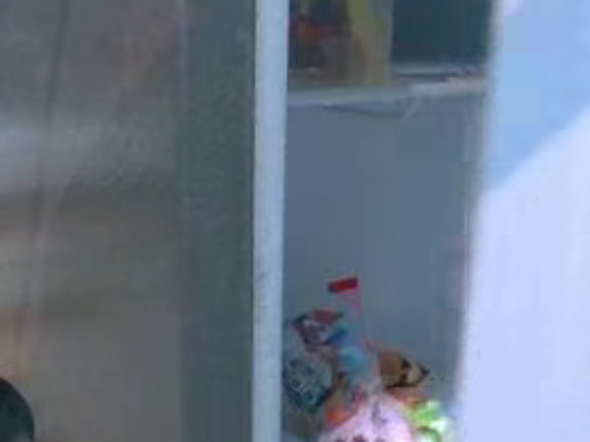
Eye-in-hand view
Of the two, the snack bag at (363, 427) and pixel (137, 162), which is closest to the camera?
pixel (137, 162)

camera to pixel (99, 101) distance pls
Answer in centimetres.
approx. 26.3 centimetres

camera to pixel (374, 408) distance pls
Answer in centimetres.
approx. 46.1 centimetres

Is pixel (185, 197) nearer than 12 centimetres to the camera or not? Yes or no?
no

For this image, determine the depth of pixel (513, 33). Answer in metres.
approx. 0.215 metres

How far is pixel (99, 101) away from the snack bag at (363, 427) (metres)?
approx. 0.250 metres

